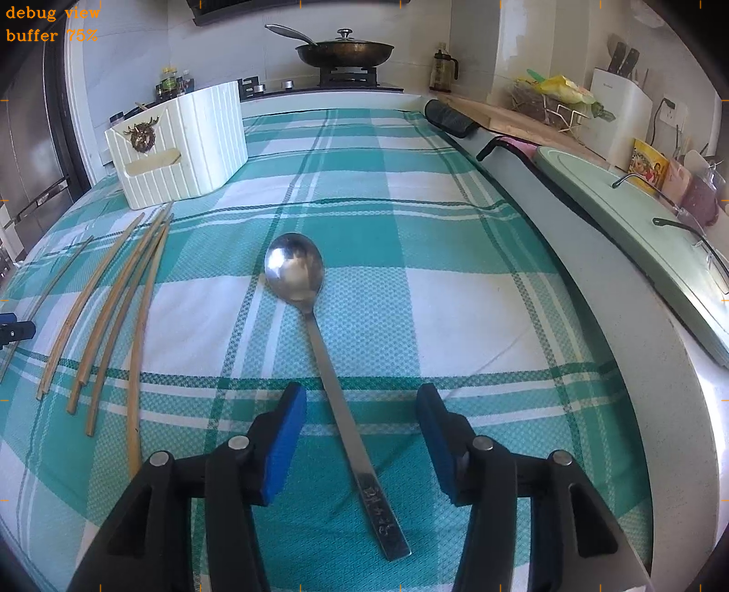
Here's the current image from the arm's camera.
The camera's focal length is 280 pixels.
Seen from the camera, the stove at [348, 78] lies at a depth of 63.4 cm.
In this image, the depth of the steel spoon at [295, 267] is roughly 15.1 cm.
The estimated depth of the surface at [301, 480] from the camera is 9.6 cm.
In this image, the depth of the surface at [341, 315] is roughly 15.1 cm.
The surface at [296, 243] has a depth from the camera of 15.3 cm.
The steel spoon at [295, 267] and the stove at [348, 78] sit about 85.4 cm from each other.
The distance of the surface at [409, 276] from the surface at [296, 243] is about 7.1 cm.
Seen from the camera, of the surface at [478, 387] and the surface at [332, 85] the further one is the surface at [332, 85].
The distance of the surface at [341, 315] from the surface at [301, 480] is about 8.7 cm.
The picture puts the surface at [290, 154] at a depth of 32.9 cm.
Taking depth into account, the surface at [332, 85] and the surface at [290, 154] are 56.9 cm apart.
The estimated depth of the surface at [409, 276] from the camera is 17.0 cm.
